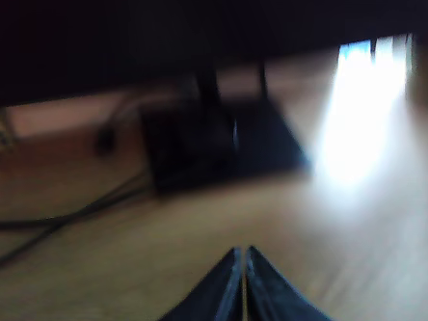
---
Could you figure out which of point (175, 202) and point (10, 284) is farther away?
Point (175, 202)
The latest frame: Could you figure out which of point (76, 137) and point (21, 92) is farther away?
Point (76, 137)
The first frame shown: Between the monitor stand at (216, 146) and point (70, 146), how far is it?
18.4 centimeters
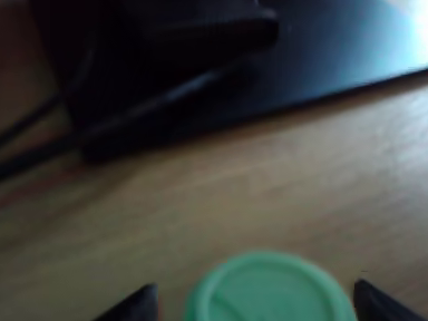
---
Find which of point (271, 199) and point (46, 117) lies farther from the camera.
Point (46, 117)
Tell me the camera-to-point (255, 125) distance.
21.4 centimeters
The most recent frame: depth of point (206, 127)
20.3 centimeters
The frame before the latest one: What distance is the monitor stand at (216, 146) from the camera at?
45.8 centimeters
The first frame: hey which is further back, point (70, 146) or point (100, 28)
Point (70, 146)
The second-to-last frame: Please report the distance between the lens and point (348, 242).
38.7 centimeters
